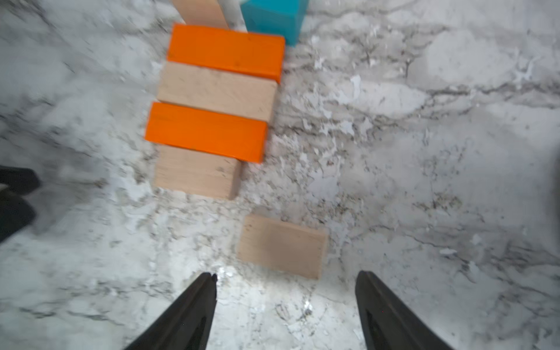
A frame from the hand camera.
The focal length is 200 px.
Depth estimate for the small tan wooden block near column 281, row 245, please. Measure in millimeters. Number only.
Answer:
134
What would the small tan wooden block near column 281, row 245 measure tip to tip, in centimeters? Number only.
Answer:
5.9
